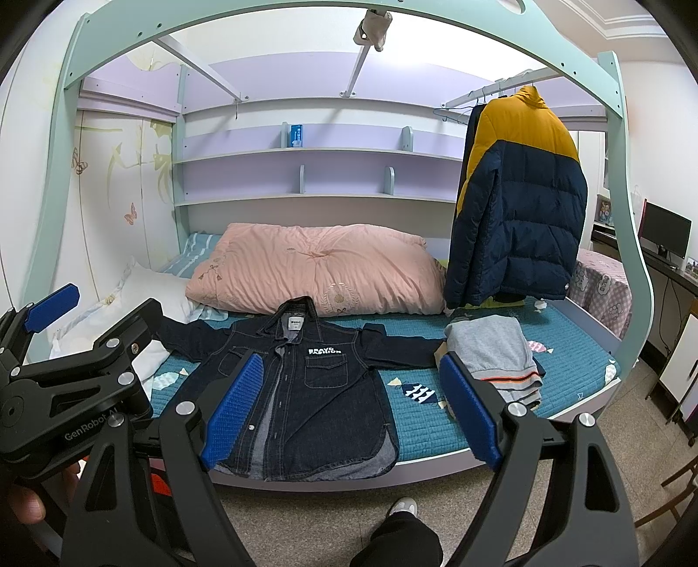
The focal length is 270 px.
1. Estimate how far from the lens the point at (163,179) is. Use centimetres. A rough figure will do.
107 centimetres
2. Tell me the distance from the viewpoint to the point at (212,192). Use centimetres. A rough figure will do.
128 centimetres
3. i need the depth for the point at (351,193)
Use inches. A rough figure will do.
51 inches
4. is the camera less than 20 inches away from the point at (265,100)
nope
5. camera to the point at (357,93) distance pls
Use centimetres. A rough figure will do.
117 centimetres
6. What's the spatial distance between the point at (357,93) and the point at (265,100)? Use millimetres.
489 millimetres
